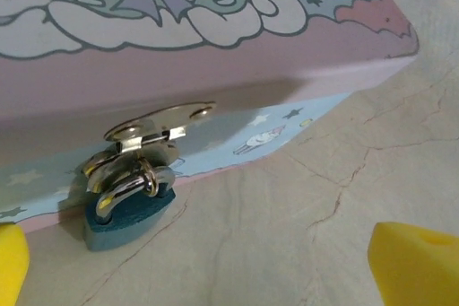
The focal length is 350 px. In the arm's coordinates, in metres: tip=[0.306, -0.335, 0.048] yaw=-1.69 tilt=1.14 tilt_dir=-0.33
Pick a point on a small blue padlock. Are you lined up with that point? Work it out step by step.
Small blue padlock: pixel (128, 215)
Spot straight below the gripper: (162, 266)
Offset right in the image ≈ -0.018 m
Offset up in the image ≈ 0.007 m
Image right, in the arm's axes = (cos(yaw), sin(yaw)) = (cos(-1.69), sin(-1.69)) = (-0.119, -0.993)
Image up, in the arm's axes = (-sin(yaw), cos(yaw)) = (0.993, -0.119)
Move = offset right × image right + offset up × image up = -0.018 × (-0.119, -0.993) + 0.007 × (0.993, -0.119) = (0.009, 0.017) m
New position = tip + move = (0.306, -0.335) + (0.009, 0.017) = (0.315, -0.318) m
Distance to move = √(0.009² + 0.017²) = 0.019 m
Lined up (within 0.02 m)? 0.019 < 0.02, so yes
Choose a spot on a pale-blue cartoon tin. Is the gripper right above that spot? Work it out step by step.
Pale-blue cartoon tin: pixel (182, 73)
Spot straight below the gripper: (162, 266)
Offset right in the image ≈ -0.022 m, ignoring height (the point only appears right of the landing spot because of the viewpoint)
Offset up in the image ≈ 0.016 m
Image right, in the arm's axes = (cos(yaw), sin(yaw)) = (cos(-1.69), sin(-1.69)) = (-0.119, -0.993)
Image up, in the arm's axes = (-sin(yaw), cos(yaw)) = (0.993, -0.119)
Move = offset right × image right + offset up × image up = -0.022 × (-0.119, -0.993) + 0.016 × (0.993, -0.119) = (0.019, 0.020) m
New position = tip + move = (0.306, -0.335) + (0.019, 0.020) = (0.325, -0.315) m
Distance to move = √(0.019² + 0.020²) = 0.028 m
Lined up (within 0.02 m)? 0.028 ≥ 0.02, so no
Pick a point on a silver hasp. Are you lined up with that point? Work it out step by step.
Silver hasp: pixel (160, 125)
Spot straight below the gripper: (162, 266)
Offset right in the image ≈ -0.022 m
Offset up in the image ≈ 0.013 m
Image right, in the arm's axes = (cos(yaw), sin(yaw)) = (cos(-1.69), sin(-1.69)) = (-0.119, -0.993)
Image up, in the arm's axes = (-sin(yaw), cos(yaw)) = (0.993, -0.119)
Move = offset right × image right + offset up × image up = -0.022 × (-0.119, -0.993) + 0.013 × (0.993, -0.119) = (0.016, 0.020) m
New position = tip + move = (0.306, -0.335) + (0.016, 0.020) = (0.322, -0.315) m
Distance to move = √(0.016² + 0.020²) = 0.026 m
Lined up (within 0.02 m)? 0.026 ≥ 0.02, so no
